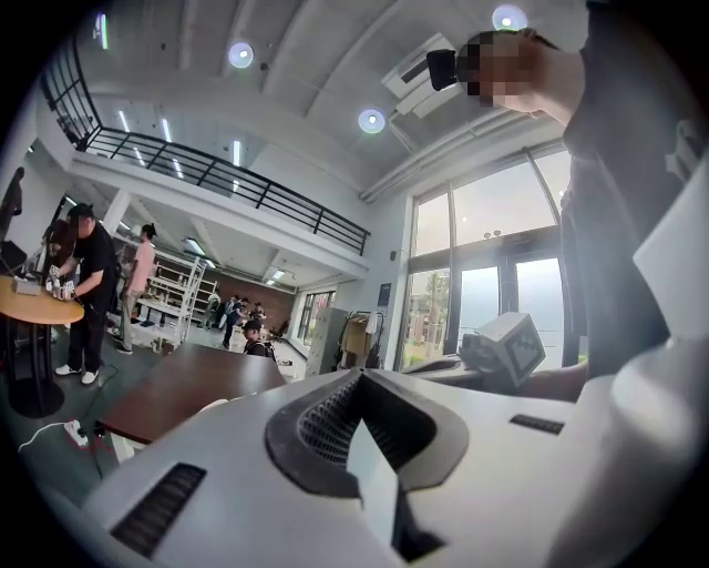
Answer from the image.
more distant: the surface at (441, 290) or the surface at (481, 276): The surface at (441, 290)
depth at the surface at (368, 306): 11.4ft
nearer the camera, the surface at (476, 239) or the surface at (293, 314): The surface at (476, 239)
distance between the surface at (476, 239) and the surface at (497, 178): 4.5ft
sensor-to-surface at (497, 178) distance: 7.3ft
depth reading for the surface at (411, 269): 10.6ft
